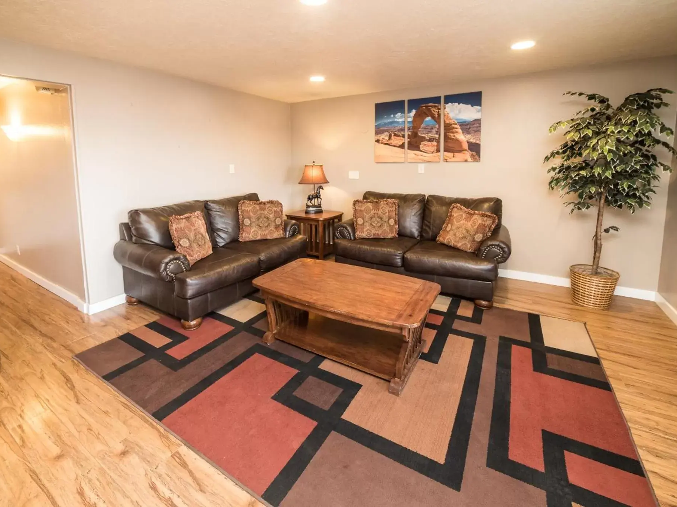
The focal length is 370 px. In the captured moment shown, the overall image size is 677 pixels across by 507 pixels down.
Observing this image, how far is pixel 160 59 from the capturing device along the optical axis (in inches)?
124

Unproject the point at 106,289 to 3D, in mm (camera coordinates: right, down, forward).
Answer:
(-2201, 340, 3401)

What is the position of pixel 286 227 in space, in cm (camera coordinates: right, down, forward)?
(-63, -31, 436)

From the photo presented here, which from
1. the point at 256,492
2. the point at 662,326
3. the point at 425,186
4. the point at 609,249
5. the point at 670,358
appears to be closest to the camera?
the point at 256,492

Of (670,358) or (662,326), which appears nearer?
(670,358)

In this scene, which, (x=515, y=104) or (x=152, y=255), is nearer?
(x=152, y=255)

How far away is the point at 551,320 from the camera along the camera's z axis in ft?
10.7

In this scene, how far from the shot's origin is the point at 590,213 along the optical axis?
392cm

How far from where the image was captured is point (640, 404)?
2180 mm

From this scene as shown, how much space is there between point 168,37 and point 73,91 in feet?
3.39

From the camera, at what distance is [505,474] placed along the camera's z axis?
1.67m

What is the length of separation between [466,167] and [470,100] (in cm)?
74

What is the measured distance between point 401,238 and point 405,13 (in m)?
2.41

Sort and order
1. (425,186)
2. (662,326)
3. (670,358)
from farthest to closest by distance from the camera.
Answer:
(425,186)
(662,326)
(670,358)

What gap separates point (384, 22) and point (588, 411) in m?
2.66

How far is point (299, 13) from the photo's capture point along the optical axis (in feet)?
7.43

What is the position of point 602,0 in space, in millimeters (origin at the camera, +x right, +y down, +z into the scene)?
(1519, -1465, 2190)

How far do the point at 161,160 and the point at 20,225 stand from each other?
2.06 metres

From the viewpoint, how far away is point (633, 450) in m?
1.84

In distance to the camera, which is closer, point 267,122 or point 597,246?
point 597,246

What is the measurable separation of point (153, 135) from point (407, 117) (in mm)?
2958

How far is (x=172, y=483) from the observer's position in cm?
159

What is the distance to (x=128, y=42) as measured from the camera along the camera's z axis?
270cm
